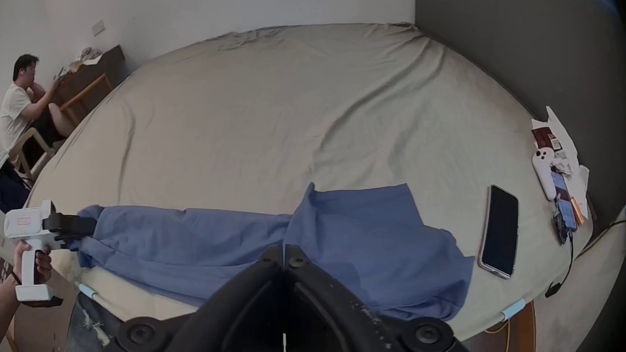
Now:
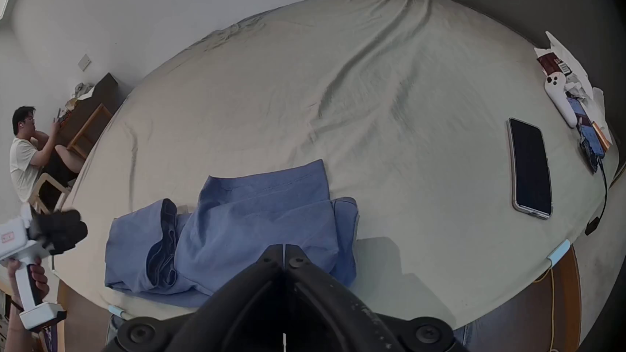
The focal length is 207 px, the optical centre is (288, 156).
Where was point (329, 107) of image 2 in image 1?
[331, 142]
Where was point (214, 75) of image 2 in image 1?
[224, 79]
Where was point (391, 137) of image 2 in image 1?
[382, 183]
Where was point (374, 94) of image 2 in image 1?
[374, 139]
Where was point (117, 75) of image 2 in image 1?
[126, 49]
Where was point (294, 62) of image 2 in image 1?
[306, 88]
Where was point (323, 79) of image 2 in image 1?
[330, 112]
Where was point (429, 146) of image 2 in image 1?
[414, 198]
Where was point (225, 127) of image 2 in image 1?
[229, 136]
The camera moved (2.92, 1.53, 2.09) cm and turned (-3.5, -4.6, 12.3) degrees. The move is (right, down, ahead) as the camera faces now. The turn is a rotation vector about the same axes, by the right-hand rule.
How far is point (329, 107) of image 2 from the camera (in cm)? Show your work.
Match in image 1: (331, 142)
Lens distortion: small
Without the rotation = (331, 142) rotated by (3.5, 4.6, -12.3) degrees = (343, 118)
Shift in x = 343 − 329 = 14 px
Pixels from centre = 343 − 288 = 55 px
Depth = (focal length × move right − pixels from centre × move ahead) ÷ shift = (207 × 2.92 − 55 × 2.09) ÷ 14 = (604.44 − 114.95) ÷ 14 = 489.49 ÷ 14 = 35.0 cm
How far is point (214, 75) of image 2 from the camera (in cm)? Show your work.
Match in image 1: (224, 79)
Lens distortion: too large to triangulate
Estimated depth ≈ 64.3 cm
